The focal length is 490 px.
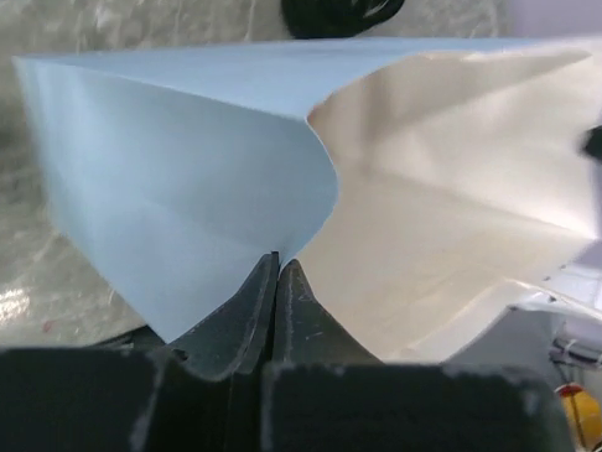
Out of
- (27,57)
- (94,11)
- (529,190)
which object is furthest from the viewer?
(94,11)

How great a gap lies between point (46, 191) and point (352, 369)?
44.7 centimetres

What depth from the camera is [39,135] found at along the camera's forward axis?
0.398 m

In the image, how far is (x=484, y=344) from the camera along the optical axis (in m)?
0.743

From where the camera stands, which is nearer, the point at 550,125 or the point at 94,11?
the point at 550,125

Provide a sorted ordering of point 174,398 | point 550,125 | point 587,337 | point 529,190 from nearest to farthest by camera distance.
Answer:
point 174,398
point 550,125
point 529,190
point 587,337

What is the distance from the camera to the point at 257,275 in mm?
123

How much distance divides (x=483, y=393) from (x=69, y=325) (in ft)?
1.551

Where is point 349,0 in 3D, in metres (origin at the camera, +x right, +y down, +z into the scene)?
(0.047, -0.219, 0.460)

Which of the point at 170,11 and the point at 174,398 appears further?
the point at 170,11

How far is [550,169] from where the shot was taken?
0.860ft

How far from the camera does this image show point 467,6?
2.187 ft

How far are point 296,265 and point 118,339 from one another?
38.8cm

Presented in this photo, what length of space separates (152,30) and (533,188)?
0.367 m

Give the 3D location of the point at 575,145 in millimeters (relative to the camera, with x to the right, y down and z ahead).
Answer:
(142, -42, 248)

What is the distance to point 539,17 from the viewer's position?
0.716 meters

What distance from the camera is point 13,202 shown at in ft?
1.344

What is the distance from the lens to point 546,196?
0.884ft

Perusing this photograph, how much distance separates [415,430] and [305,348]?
50 mm

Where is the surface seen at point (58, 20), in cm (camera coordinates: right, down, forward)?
(-21.2, -18.0, 41.3)

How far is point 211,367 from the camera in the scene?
7.0 cm

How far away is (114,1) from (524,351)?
768 mm

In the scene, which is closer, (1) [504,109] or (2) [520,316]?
(1) [504,109]
